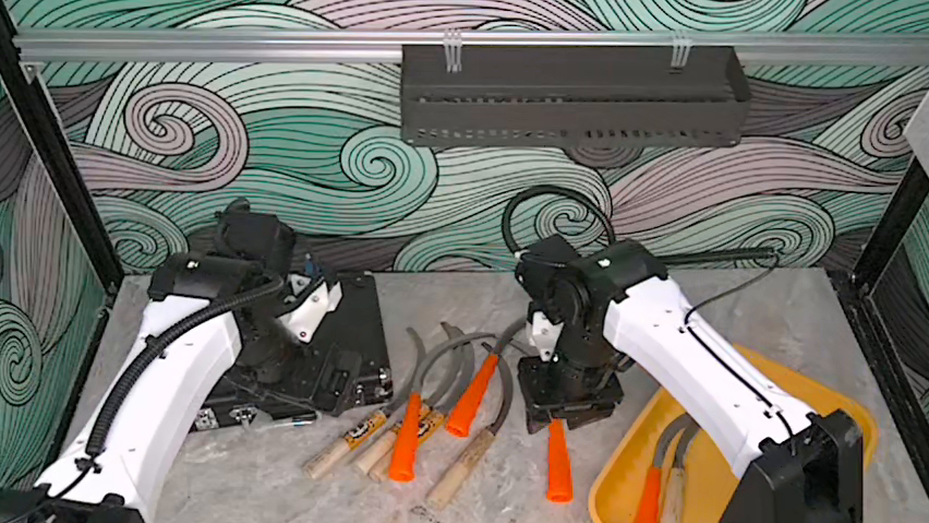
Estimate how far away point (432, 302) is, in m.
1.222
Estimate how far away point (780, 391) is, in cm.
60.1
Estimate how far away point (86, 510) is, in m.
0.470
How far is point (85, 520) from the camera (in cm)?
48.0
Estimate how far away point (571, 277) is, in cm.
69.4
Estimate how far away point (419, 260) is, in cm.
126.2
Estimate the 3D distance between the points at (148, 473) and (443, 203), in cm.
75.9
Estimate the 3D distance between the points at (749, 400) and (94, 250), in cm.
99.2
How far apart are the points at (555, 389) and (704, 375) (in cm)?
21.7
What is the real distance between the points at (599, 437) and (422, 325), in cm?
30.9
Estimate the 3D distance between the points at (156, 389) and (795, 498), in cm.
44.8
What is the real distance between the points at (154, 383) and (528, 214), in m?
0.770
